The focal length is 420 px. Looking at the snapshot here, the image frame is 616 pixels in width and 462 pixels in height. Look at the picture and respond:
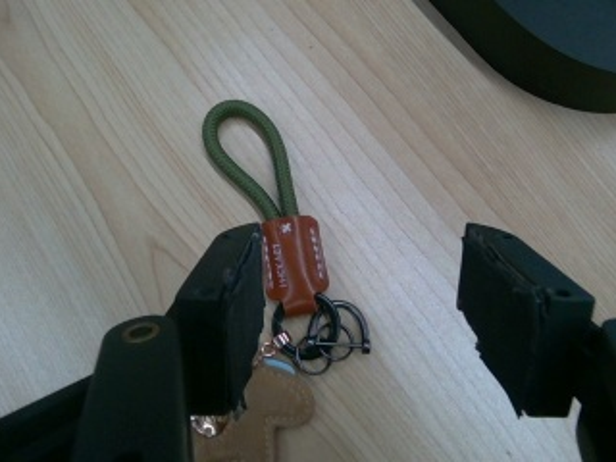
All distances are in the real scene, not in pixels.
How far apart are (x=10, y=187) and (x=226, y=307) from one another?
0.171 m

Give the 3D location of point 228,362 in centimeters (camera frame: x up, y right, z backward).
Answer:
(-2.3, -1.4, -7.4)

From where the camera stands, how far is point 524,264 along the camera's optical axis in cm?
7.9

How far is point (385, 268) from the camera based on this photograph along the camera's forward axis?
18.0 cm

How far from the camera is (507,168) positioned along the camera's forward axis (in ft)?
0.632

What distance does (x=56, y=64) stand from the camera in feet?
0.682

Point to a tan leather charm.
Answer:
(270, 409)

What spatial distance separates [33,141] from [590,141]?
264 millimetres

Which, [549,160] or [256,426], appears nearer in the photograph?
[256,426]

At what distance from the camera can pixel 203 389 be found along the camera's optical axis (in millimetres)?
75

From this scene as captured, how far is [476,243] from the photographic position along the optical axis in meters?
0.092

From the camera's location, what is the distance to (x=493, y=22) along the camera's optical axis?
190 millimetres

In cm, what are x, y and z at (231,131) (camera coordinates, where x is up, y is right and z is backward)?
(4.7, -3.5, -19.8)

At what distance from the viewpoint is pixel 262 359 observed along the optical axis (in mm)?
166

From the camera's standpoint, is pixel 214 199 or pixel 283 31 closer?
pixel 214 199

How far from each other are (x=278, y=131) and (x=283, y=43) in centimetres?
5.2

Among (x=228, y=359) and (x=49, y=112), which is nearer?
(x=228, y=359)

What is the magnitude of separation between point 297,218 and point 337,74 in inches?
3.21

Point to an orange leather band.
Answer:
(293, 255)
